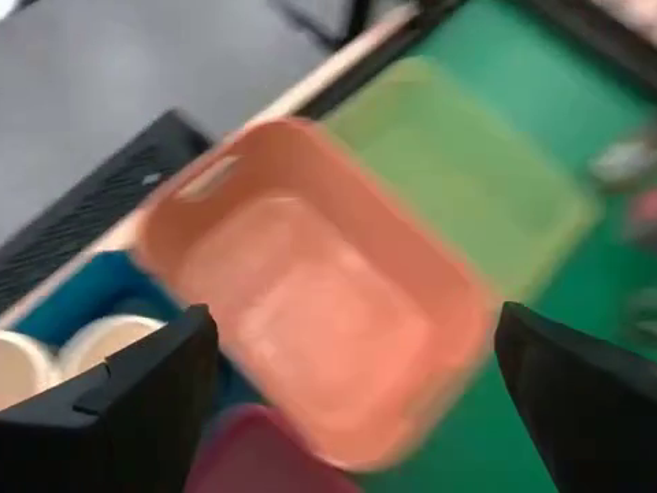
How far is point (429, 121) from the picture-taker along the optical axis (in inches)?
15.28

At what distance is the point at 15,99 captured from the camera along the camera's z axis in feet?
4.16

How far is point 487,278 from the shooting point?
0.36 m

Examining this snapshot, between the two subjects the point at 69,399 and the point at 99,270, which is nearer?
the point at 69,399

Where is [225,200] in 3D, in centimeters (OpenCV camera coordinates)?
(-7.7, -3.4, 32.7)

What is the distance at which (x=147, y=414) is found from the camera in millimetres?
69

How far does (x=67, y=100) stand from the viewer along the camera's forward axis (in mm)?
1288

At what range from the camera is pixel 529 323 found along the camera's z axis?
0.303 feet

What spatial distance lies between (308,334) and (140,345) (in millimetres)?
252

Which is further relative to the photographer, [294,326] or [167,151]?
[167,151]

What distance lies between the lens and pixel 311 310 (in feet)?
1.09

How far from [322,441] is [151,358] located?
194 millimetres

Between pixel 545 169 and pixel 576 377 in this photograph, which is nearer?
pixel 576 377

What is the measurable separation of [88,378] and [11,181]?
1.42m

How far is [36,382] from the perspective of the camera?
0.628ft

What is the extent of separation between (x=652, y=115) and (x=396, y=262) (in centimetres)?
34.3

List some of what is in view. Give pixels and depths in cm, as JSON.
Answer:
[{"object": "orange tray", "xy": [325, 301], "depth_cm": 33.7}, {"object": "blue tray", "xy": [99, 293], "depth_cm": 28.3}]

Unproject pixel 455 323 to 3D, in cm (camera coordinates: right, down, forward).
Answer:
(8.5, 5.2, 30.0)
